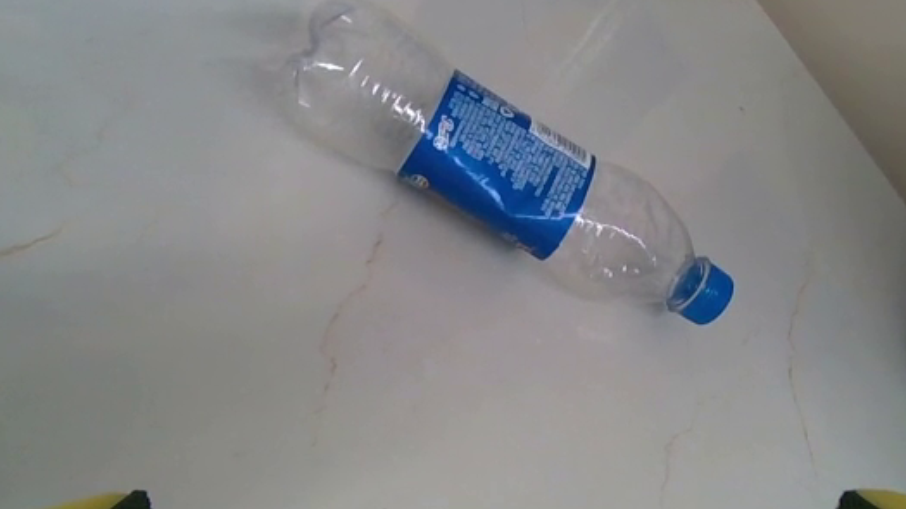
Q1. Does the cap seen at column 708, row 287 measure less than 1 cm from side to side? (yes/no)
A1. No.

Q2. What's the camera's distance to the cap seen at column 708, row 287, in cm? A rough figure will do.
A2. Roughly 33 cm.

